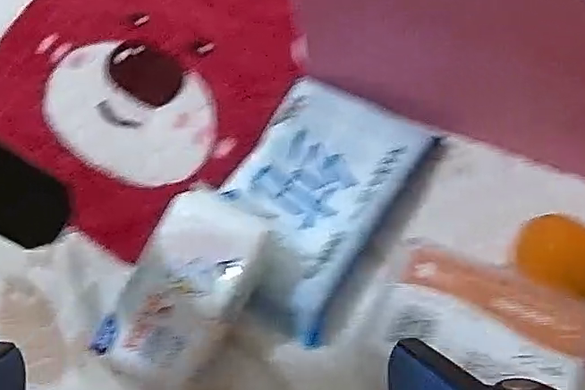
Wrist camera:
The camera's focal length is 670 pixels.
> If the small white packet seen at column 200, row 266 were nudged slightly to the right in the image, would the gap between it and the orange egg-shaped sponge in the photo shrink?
Yes.
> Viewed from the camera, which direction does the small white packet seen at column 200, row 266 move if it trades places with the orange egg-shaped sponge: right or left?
Right.
